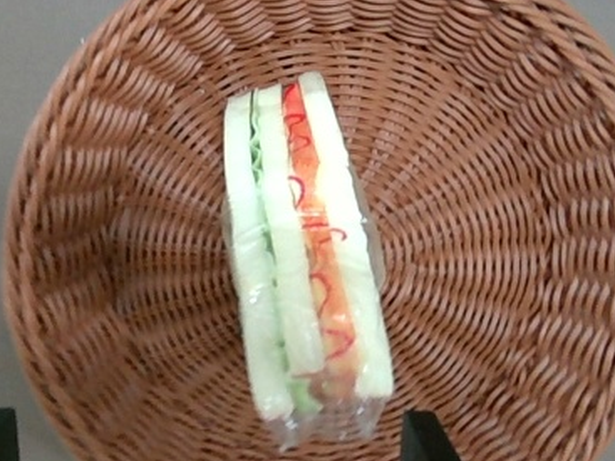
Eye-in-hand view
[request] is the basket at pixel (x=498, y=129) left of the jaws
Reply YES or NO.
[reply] NO.
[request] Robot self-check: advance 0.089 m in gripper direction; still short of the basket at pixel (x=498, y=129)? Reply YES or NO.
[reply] YES.
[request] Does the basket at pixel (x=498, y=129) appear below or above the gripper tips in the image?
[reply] Above.
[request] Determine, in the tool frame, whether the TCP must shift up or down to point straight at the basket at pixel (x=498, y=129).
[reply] Up.
